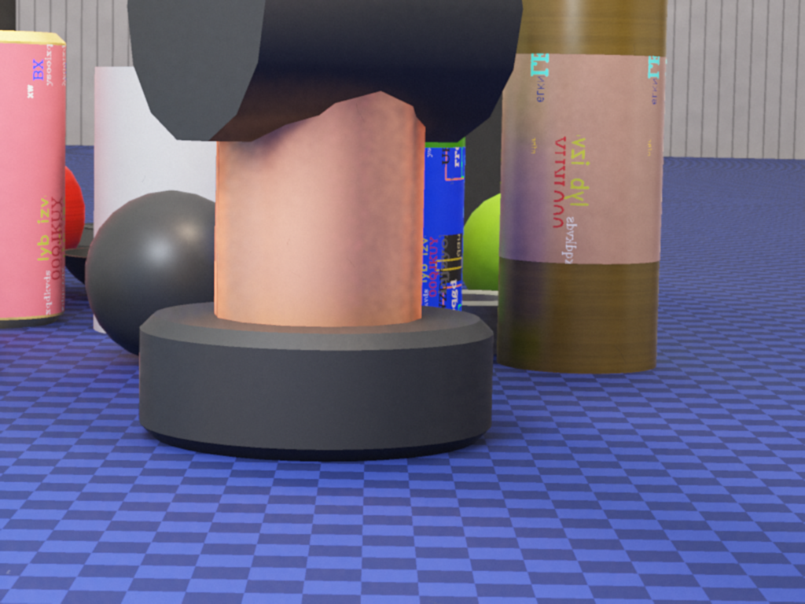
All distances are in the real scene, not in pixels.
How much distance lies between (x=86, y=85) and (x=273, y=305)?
10.335 feet

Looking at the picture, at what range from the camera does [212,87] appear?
58.7cm

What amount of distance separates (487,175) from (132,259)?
21.65 inches

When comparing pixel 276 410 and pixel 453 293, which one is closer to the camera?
pixel 276 410

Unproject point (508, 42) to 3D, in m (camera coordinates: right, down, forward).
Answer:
(0.030, -0.074, 0.611)

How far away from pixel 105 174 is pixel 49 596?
46.4 centimetres

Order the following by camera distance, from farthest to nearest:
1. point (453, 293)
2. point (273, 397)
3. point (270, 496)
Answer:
point (453, 293) > point (273, 397) > point (270, 496)

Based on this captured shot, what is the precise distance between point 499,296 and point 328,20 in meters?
0.24

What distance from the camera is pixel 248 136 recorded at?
594mm

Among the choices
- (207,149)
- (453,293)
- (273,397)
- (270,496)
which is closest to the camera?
(270,496)

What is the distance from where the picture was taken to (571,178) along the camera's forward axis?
0.77 m

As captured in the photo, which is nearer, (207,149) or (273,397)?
(273,397)

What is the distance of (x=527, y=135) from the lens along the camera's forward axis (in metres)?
0.78

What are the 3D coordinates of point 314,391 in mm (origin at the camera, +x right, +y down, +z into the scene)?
(-24, 24, 577)

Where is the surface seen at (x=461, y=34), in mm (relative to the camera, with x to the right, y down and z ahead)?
(17, -75, 601)

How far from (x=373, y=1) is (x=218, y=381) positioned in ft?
0.37

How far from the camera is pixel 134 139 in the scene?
859mm

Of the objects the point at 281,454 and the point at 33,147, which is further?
the point at 33,147

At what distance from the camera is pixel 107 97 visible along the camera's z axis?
0.87m

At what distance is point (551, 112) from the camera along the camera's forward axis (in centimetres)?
77.3

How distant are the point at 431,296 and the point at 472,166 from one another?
21.50 inches

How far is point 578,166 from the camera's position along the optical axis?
772 mm

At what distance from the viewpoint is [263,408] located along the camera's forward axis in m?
0.58
